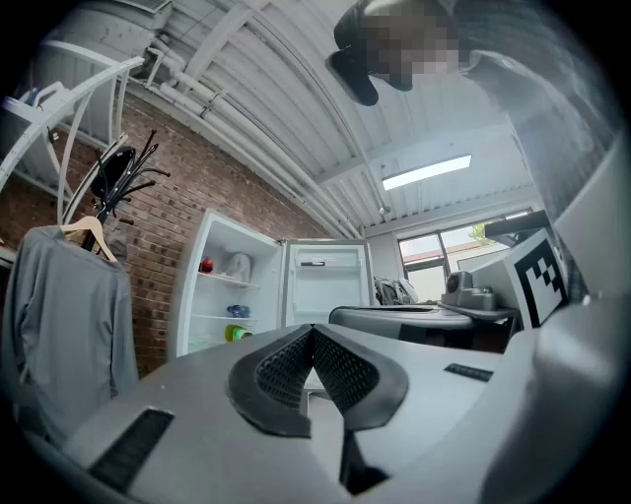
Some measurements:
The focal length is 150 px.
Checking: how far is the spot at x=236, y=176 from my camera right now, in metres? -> 1.31 metres
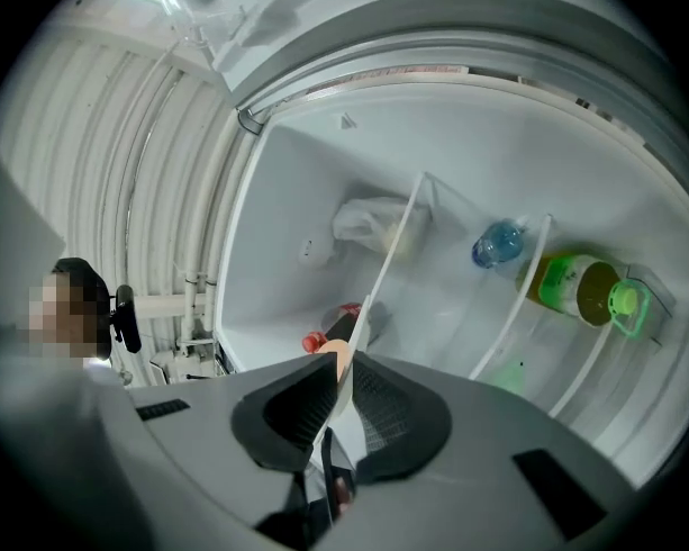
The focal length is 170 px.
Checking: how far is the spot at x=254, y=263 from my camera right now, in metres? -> 0.32 metres
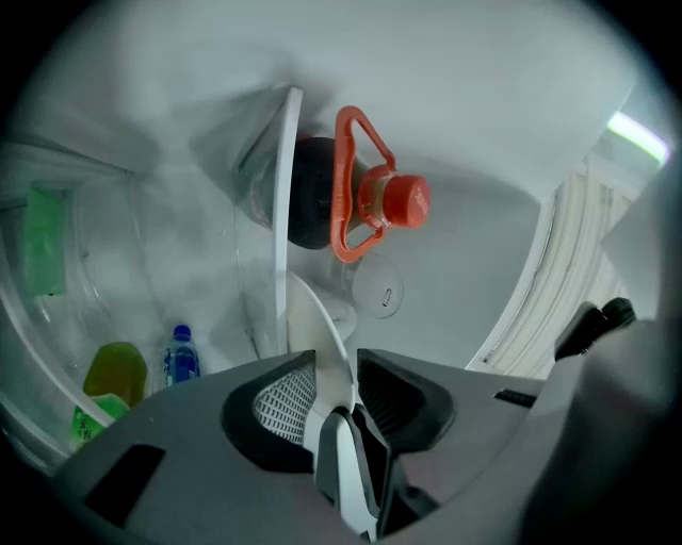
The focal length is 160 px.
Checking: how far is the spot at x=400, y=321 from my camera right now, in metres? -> 0.27 metres
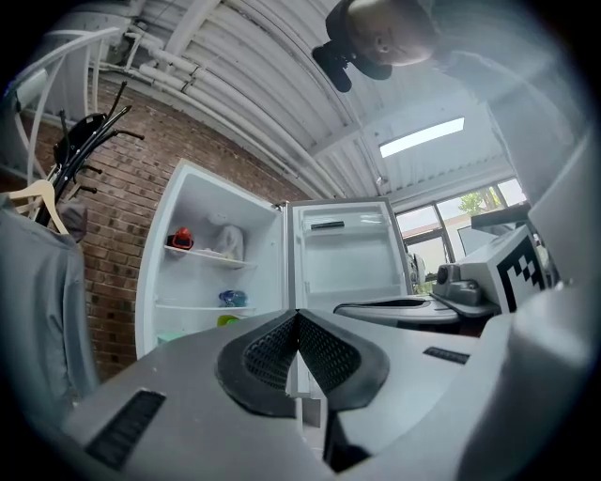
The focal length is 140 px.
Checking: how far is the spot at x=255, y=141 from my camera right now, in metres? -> 1.26 metres
